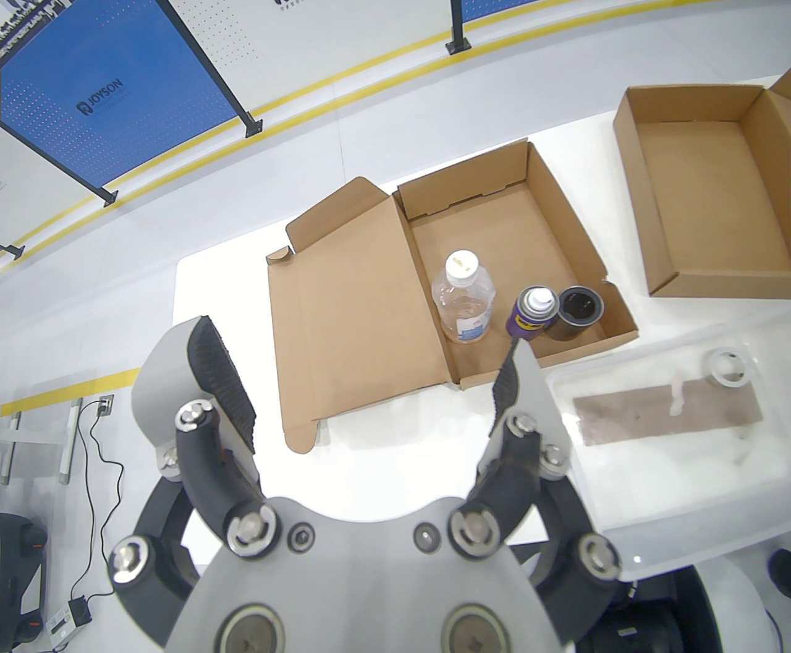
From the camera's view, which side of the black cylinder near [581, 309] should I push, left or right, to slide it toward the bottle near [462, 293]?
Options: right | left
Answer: right
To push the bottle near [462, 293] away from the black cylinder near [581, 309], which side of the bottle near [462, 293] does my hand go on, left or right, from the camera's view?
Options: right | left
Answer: right
